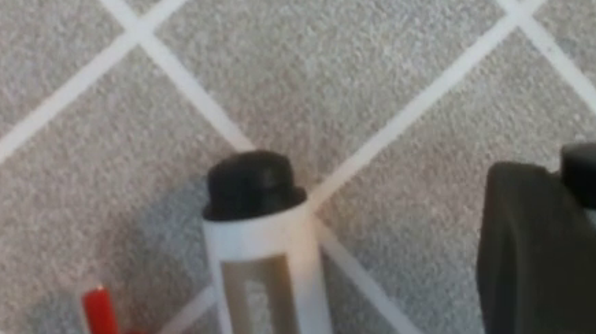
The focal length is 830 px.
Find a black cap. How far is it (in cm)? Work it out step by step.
Position in the image: (252, 186)
Edge pixels: (209, 192), (294, 178)
Size in the image = √((294 - 209)² + (192 - 178)²) = 86 px
Physical size ≈ 1.3 cm
Depth = focal length · physical size / size in the image = 830 · 1.3 / 86 = 12.5 cm
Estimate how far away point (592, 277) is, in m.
0.084
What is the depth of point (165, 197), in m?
0.130
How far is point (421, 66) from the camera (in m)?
0.134
